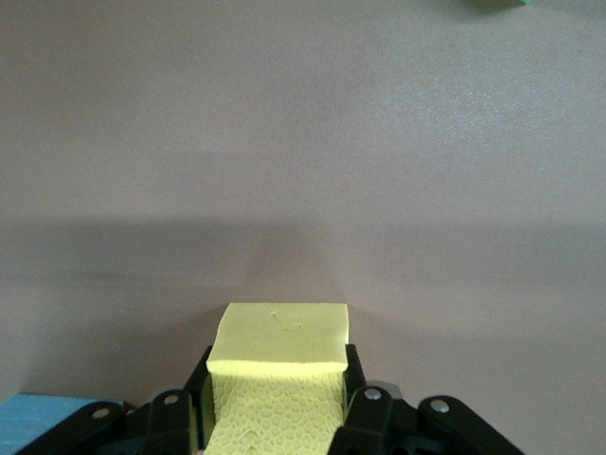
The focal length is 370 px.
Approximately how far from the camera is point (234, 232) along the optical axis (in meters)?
0.18

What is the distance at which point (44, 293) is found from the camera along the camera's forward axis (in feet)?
0.63

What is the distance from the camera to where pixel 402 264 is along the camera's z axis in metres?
0.18

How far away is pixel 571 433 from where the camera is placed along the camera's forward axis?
0.643ft

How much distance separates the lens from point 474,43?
0.17 metres

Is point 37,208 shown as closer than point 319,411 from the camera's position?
No

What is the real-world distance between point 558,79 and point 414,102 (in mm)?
68

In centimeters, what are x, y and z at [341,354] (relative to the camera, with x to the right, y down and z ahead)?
(1.3, 4.6, 13.5)

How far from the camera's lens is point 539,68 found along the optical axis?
16.9cm

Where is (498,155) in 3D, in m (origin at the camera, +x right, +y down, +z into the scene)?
(0.093, -0.035, 0.175)

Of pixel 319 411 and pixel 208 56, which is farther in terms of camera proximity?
pixel 208 56

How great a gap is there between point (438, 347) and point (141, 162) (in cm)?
17.7

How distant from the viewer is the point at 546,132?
0.17 m

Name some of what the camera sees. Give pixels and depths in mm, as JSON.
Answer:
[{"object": "yellow block", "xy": [279, 380], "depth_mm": 130}]

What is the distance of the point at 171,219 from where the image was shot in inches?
7.20

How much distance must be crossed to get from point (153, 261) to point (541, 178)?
196mm

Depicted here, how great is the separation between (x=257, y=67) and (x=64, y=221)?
0.12 m

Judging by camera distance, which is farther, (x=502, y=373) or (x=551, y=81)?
(x=502, y=373)
